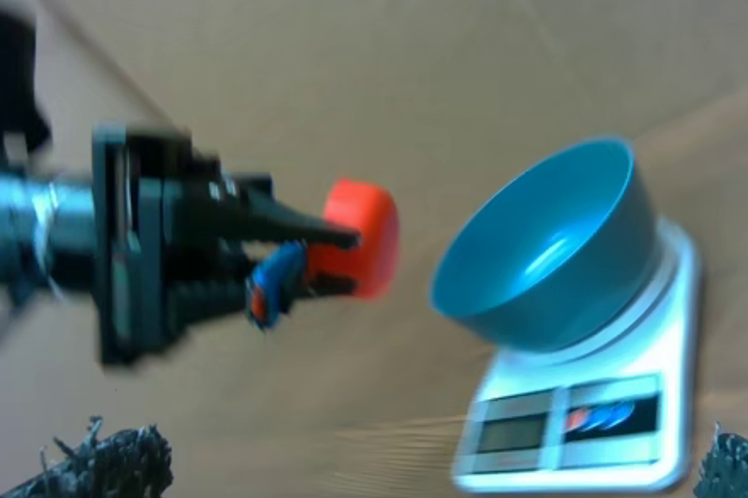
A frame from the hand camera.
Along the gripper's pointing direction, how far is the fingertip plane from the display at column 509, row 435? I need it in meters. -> Roughly 0.206 meters.
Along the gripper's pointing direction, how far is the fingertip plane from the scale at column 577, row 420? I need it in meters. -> Roughly 0.186 meters.
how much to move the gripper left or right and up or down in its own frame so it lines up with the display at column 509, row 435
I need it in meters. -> You'd move 0.044 meters right and 0.182 meters down.
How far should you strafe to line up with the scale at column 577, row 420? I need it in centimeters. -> 8.0 centimeters right.
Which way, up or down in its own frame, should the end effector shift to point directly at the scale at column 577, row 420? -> You'd move down.
